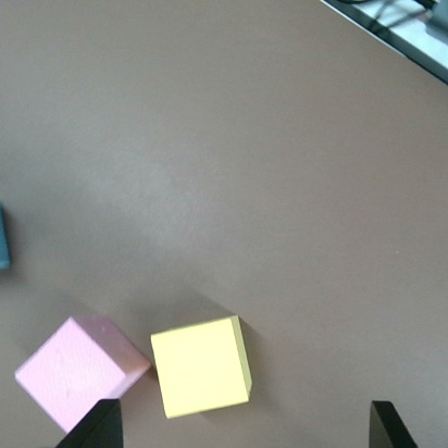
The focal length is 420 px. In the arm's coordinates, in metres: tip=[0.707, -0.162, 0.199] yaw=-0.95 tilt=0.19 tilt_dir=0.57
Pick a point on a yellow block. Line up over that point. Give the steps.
Yellow block: at (201, 366)
Where the gripper would land: (258, 360)
Error right in the image ~ -0.039 m
Error up in the image ~ 0.004 m
Image right, in the arm's axes = (cos(yaw), sin(yaw)) = (cos(-0.95), sin(-0.95)) = (0.582, -0.813)
Image up, in the arm's axes = (-sin(yaw), cos(yaw)) = (0.813, 0.582)
Move = error right * image right + error up * image up = -0.039 * (0.582, -0.813) + 0.004 * (0.813, 0.582) = (-0.019, 0.034) m
Goal = tip + move = (0.707, -0.162) + (-0.019, 0.034) = (0.688, -0.128) m
Distance to move = sqrt((-0.019)**2 + 0.034**2) = 0.039 m
Lined up already (within 0.02 m)? 0.039 >= 0.02, so no
